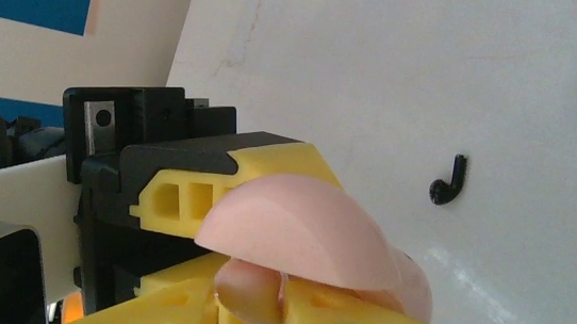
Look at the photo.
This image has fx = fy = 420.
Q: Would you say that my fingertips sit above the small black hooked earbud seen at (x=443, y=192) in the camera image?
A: No.
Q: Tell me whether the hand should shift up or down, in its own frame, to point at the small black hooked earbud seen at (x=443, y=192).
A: Shift down.
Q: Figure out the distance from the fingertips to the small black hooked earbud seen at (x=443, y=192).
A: 189 millimetres in a straight line.
